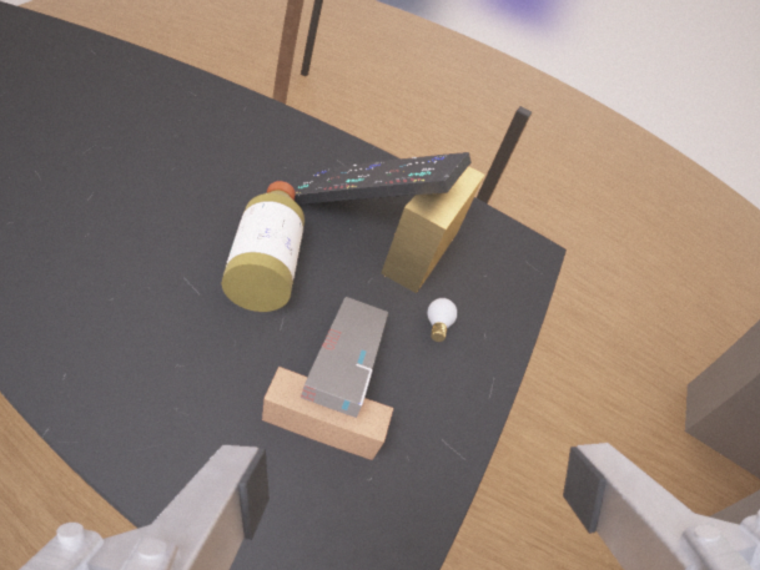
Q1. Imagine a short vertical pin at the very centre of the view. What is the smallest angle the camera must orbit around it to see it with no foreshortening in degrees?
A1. 46 deg

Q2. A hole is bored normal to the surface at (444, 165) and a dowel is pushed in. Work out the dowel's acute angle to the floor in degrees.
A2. 56 deg

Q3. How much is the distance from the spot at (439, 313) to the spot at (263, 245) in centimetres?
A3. 17 cm

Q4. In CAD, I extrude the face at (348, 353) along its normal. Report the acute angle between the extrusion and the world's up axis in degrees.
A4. 19 deg

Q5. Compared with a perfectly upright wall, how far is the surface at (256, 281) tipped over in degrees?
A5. 0 deg

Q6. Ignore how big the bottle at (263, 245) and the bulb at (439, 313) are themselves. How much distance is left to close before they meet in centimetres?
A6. 13 cm

